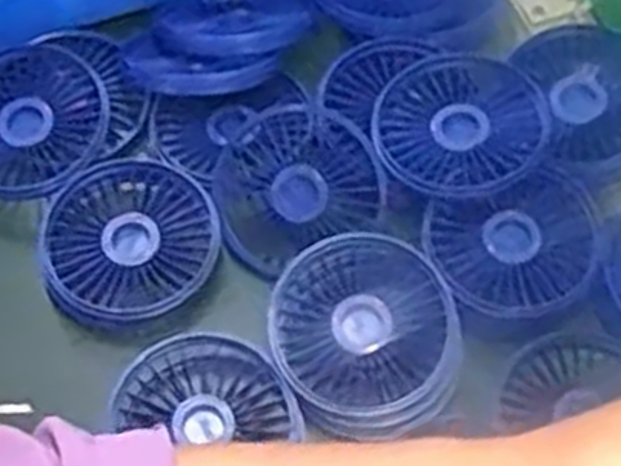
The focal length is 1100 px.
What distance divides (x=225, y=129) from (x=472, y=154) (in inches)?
5.14

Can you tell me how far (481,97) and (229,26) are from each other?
14.3 cm

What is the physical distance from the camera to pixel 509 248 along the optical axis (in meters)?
0.543

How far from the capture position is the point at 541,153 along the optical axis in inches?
21.91

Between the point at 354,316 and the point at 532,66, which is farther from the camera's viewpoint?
the point at 532,66

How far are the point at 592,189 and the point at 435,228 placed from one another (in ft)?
0.268

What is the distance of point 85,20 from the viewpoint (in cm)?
60.6

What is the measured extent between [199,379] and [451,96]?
0.196 m

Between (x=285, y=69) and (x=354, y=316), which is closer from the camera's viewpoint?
(x=354, y=316)

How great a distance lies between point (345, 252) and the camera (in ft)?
1.766

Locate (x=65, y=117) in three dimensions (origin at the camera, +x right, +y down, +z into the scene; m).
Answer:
(-0.129, -0.060, 0.586)

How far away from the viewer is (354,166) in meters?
0.564

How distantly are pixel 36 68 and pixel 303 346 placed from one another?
214 millimetres

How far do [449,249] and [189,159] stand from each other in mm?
146

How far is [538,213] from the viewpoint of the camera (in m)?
0.546

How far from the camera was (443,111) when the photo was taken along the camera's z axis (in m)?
0.570

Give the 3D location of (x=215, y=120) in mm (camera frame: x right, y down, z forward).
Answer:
(-50, -59, 588)

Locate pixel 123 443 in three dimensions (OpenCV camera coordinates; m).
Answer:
(-0.077, 0.087, 0.450)

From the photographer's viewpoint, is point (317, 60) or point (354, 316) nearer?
point (354, 316)

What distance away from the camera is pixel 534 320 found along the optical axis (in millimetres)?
530

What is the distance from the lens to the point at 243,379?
53.0 cm
